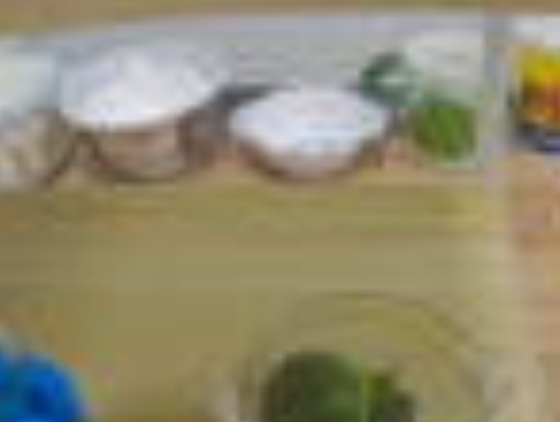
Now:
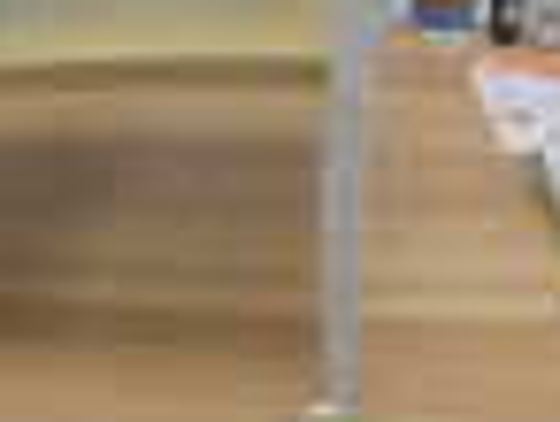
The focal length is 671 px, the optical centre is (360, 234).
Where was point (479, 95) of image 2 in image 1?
out of view
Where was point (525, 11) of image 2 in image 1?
out of view
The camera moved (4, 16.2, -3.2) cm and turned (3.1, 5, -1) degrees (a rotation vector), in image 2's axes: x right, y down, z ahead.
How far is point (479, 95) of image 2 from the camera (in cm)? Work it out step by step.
Match in image 1: out of view, so can't triangulate
Depth by eye: about 54.5 cm
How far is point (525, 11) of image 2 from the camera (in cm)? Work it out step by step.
Match in image 1: out of view, so can't triangulate
Depth by eye: about 62.4 cm
